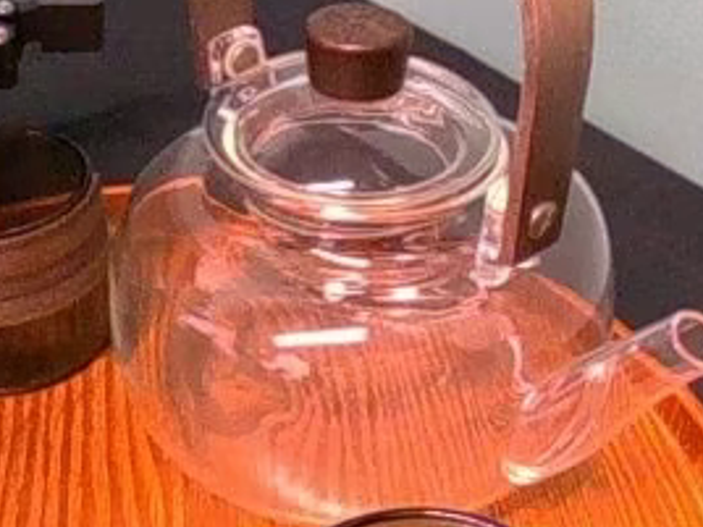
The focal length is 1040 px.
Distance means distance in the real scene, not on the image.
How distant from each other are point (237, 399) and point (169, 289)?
0.114 feet

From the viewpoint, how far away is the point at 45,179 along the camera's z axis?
351mm

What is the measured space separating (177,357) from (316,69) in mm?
82

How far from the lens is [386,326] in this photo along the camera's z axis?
248mm

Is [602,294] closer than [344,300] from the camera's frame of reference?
No

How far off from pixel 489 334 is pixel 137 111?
0.296 m

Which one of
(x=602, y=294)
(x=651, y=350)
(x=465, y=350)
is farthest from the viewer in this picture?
(x=602, y=294)

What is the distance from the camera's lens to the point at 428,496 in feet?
0.858

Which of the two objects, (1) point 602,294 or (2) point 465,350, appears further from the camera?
(1) point 602,294

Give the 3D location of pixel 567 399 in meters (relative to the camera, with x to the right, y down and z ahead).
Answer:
(0.052, 0.033, 0.246)

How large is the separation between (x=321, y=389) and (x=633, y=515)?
3.98 inches

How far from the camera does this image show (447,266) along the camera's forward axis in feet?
0.815

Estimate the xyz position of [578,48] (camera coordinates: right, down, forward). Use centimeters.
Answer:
(4.6, -4.3, 21.5)

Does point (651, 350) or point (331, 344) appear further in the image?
point (331, 344)

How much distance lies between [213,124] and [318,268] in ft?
0.187

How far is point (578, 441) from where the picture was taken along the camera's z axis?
0.823 ft

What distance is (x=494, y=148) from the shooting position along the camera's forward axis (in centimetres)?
26.7

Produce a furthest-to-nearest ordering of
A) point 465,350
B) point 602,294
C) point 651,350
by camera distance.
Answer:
1. point 602,294
2. point 465,350
3. point 651,350

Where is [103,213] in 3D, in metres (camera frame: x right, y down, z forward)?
(-0.077, -0.015, 0.328)

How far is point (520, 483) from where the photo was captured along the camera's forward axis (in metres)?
0.264

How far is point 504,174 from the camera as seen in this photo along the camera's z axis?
259mm

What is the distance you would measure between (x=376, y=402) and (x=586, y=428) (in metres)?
0.052

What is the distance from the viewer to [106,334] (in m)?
0.342
